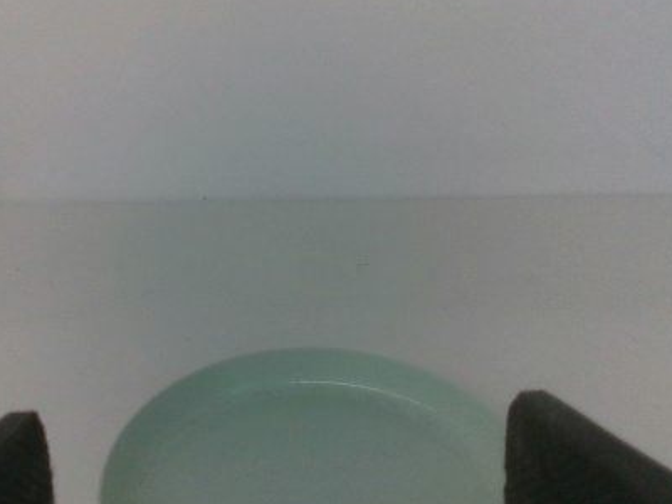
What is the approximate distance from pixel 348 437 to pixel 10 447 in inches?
11.42

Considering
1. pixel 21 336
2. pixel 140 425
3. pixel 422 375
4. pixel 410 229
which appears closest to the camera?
pixel 140 425

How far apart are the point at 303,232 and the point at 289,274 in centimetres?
7.3

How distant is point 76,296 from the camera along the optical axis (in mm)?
497

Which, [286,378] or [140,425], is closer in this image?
[140,425]

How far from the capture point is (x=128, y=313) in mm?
478

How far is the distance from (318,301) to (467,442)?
6.32 inches

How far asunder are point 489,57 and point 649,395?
302 mm

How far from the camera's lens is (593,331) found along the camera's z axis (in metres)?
0.476

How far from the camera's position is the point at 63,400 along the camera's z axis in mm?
393

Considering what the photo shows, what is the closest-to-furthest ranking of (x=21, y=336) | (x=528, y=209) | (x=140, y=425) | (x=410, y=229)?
(x=140, y=425) < (x=21, y=336) < (x=410, y=229) < (x=528, y=209)

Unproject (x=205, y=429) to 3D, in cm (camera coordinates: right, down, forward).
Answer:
(-6.5, 8.9, 37.5)

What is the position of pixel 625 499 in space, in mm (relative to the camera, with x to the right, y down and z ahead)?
(32, 28, 87)

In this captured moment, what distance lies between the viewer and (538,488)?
0.109 metres

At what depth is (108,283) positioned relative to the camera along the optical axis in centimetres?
51.6

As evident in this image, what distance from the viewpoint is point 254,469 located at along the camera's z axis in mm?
352

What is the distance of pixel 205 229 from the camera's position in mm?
602

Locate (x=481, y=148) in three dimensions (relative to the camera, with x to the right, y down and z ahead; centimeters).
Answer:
(11.9, -8.5, 64.4)

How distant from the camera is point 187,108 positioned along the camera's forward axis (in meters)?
0.610

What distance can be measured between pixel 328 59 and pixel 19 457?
0.535m

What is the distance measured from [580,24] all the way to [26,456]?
589 mm

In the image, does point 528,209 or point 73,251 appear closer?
point 73,251

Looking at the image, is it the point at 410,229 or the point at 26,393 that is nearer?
the point at 26,393
